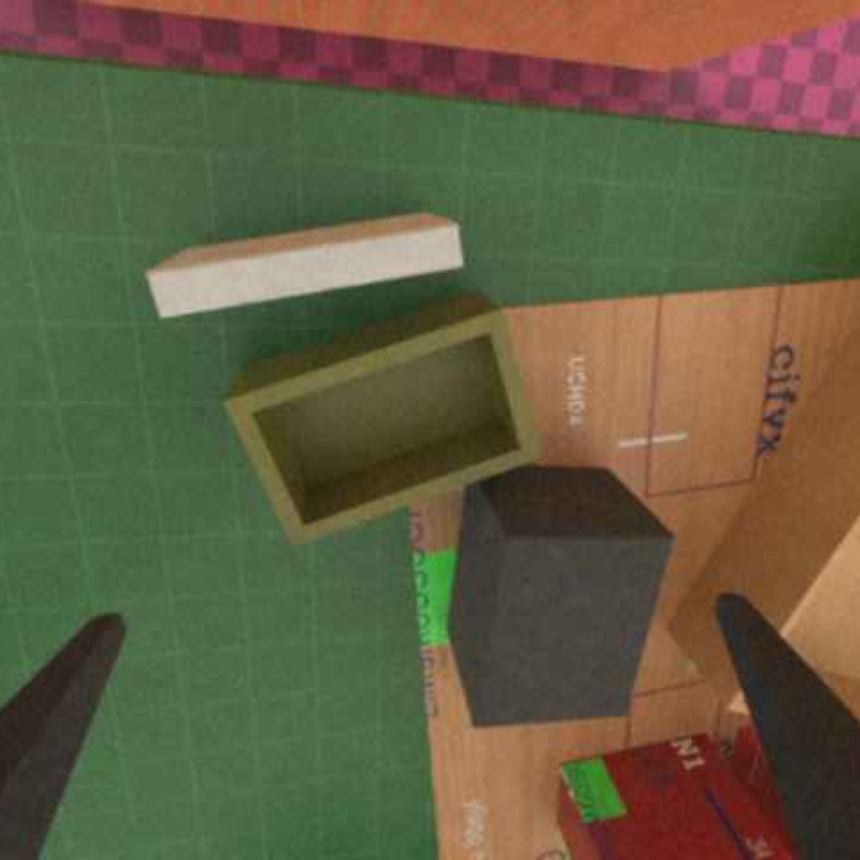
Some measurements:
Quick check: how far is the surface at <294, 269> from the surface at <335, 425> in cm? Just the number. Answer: 8.2
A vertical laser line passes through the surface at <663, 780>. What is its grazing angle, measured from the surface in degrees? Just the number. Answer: 0
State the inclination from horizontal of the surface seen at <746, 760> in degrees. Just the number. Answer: 90
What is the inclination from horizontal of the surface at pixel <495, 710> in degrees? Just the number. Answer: 0
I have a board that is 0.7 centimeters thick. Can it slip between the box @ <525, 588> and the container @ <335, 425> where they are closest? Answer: yes
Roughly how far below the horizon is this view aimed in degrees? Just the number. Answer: 67
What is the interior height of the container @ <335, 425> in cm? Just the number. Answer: 3.0
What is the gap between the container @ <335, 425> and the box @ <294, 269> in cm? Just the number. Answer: 2.0
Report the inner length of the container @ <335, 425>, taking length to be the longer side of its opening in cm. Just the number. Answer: 8.0
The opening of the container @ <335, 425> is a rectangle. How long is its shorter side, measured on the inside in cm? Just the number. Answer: 4.4
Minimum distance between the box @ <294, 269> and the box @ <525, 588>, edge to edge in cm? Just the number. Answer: 8.8
